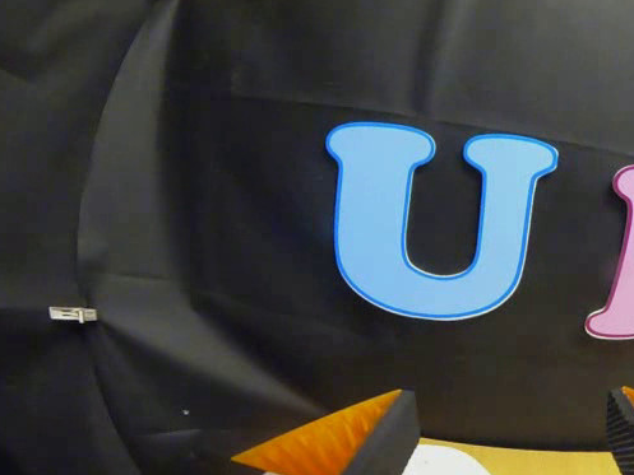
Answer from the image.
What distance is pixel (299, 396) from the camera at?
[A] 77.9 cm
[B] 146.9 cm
A
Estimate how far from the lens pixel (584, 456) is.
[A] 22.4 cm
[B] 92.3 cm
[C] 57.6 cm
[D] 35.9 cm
C
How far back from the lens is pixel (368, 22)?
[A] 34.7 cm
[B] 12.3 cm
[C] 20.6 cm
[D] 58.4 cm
D
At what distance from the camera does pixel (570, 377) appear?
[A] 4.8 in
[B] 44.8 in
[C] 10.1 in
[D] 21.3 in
D
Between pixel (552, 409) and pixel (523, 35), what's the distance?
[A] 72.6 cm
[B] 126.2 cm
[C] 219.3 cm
A
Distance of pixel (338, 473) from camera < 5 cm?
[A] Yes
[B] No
B
